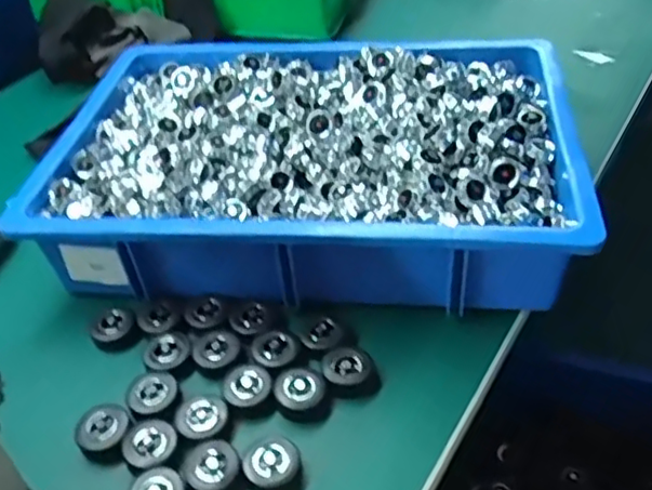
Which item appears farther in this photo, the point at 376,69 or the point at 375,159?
the point at 376,69

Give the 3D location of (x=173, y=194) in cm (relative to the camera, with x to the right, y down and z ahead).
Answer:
(-12.2, -4.1, 53.6)

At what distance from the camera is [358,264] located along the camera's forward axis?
1.627 ft

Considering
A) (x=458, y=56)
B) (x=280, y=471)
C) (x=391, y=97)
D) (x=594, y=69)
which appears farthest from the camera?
(x=594, y=69)

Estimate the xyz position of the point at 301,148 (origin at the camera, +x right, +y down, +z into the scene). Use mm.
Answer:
(-21, -81, 566)

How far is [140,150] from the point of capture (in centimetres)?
56.6

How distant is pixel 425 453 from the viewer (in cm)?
49.3

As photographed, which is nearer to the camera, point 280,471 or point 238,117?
point 280,471

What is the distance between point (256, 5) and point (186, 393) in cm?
57.1

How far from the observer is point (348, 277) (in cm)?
50.9

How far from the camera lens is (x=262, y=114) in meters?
0.590

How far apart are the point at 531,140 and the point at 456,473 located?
344 mm

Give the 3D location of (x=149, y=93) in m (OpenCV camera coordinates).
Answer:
(-0.167, -0.143, 0.636)

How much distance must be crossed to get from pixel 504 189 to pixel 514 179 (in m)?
0.011

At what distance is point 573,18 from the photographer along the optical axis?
0.896 meters

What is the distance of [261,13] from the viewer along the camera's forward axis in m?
0.886

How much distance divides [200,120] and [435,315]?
259 millimetres

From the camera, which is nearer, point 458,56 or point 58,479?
point 58,479

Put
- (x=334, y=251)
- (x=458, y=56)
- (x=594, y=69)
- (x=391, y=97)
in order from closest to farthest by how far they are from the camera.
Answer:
1. (x=334, y=251)
2. (x=391, y=97)
3. (x=458, y=56)
4. (x=594, y=69)

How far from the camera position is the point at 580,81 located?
0.812 m

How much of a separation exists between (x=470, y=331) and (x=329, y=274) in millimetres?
121

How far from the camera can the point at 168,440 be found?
17.70 inches

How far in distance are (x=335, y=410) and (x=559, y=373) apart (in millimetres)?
345
